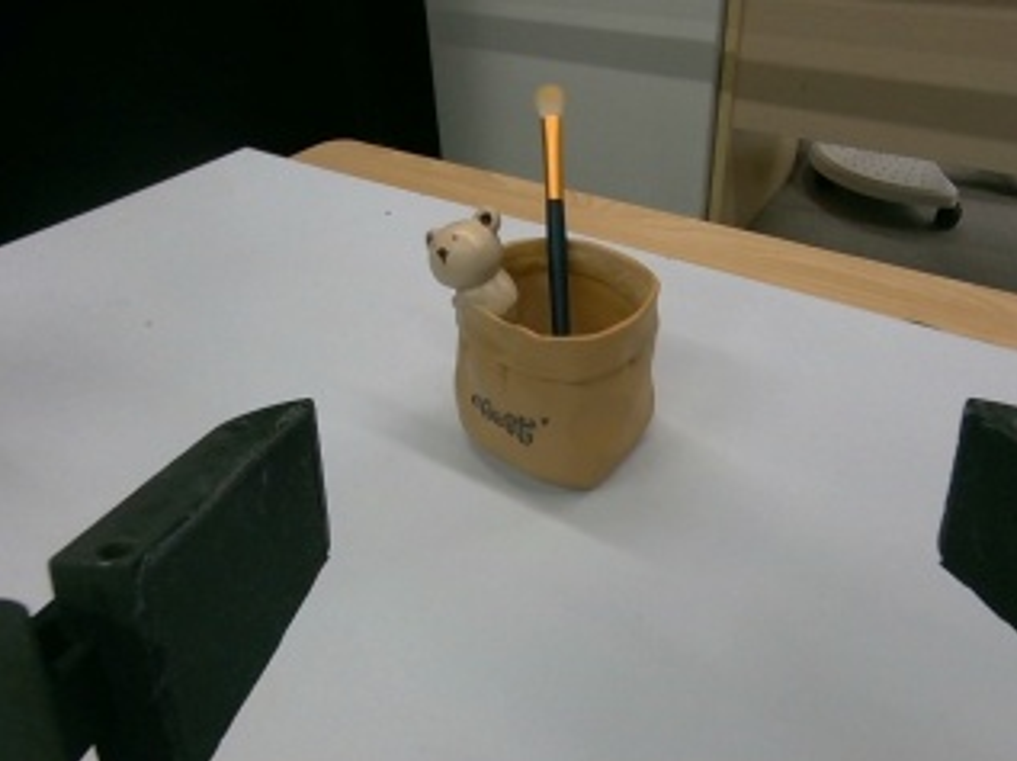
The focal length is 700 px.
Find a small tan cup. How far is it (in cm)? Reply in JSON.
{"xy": [553, 393], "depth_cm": 25.0}
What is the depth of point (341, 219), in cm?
48.4
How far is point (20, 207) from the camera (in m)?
0.901
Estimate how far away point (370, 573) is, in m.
0.255
